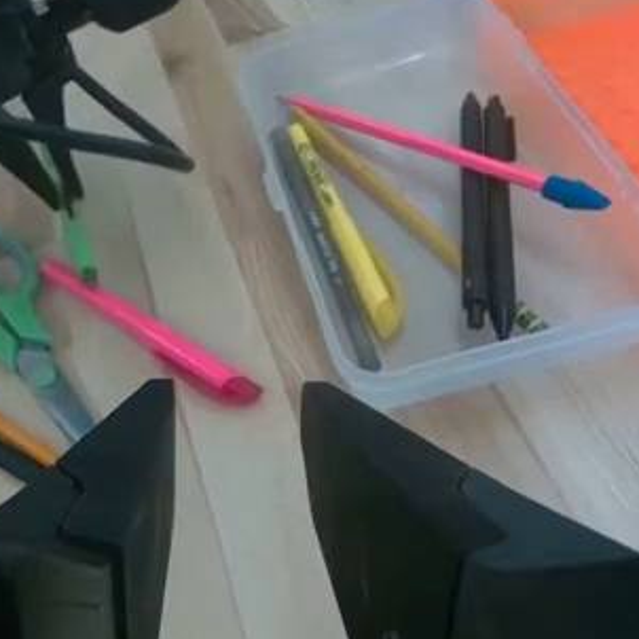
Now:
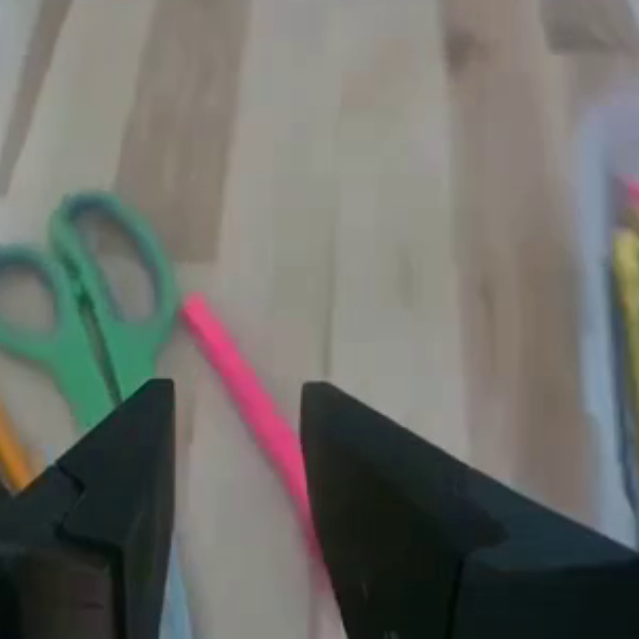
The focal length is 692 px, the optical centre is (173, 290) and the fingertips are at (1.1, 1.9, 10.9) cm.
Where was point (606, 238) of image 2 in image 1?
[273, 126]
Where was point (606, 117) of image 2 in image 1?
[259, 62]
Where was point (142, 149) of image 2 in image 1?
out of view
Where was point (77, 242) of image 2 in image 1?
out of view
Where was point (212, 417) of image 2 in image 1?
[83, 325]
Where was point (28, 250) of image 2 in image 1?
out of view
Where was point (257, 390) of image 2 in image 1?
[109, 300]
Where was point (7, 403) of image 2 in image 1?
out of view
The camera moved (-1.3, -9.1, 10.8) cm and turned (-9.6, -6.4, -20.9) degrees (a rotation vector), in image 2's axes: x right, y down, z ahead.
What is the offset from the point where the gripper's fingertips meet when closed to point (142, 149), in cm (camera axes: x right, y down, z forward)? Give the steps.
Match in image 1: out of view, so can't triangulate
Estimated depth: about 29.0 cm
Right of the camera = (x - centre x) * depth / focal length = (142 - 173) * 29.0 / 692 = -1.3 cm
Down from the camera = (y - centre y) * depth / focal length = (149 - 290) * 29.0 / 692 = -5.9 cm
From the fingertips = (right, down, depth) - fingertips = (-1.3, -5.9, 29.0) - (1.1, 1.9, 10.9) = (-2.4, -7.8, 18.1) cm
Between the fingers? no
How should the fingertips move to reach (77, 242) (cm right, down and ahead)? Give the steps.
Match in image 1: out of view, so can't triangulate
Estimated depth: about 25.9 cm
Right of the camera = (x - centre x) * depth / focal length = (77 - 173) * 25.9 / 692 = -3.6 cm
Down from the camera = (y - centre y) * depth / focal length = (242 - 290) * 25.9 / 692 = -1.8 cm
From the fingertips = (right, down, depth) - fingertips = (-3.6, -1.8, 25.9) - (1.1, 1.9, 10.9) = (-4.7, -3.7, 15.0) cm
Between the fingers? no
